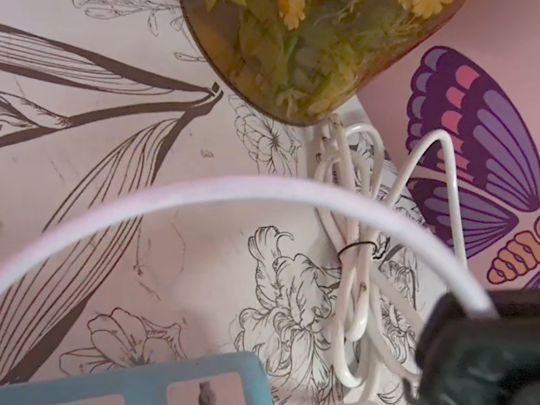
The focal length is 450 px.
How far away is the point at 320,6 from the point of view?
26.9cm

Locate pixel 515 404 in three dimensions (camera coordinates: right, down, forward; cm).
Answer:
(4.0, 3.1, 7.4)

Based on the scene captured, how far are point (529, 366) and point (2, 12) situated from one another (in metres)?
0.25

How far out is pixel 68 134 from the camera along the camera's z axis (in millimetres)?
214

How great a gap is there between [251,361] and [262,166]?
0.14 metres

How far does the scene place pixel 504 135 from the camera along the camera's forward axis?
39.8cm

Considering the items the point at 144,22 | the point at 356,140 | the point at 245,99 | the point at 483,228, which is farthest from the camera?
the point at 483,228

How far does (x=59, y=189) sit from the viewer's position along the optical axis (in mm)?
198

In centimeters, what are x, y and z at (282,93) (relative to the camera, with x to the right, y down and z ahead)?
(0.6, -6.5, 30.9)

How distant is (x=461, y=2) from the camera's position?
282mm

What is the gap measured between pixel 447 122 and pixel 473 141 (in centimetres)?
2.7

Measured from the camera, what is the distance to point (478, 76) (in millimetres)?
402

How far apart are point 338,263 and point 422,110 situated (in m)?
0.20

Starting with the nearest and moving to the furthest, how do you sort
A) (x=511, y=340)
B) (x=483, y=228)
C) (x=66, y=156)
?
1. (x=511, y=340)
2. (x=66, y=156)
3. (x=483, y=228)

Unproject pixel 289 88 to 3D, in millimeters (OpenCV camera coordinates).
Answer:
(11, -68, 307)

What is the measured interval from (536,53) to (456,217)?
0.13 meters

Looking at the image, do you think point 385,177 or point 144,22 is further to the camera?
point 385,177

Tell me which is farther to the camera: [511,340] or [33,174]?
[33,174]

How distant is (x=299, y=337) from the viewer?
0.25 metres

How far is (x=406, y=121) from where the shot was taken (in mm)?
447

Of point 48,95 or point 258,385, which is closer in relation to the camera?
point 258,385

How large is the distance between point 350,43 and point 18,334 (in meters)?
0.23

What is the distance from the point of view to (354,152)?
0.38 m
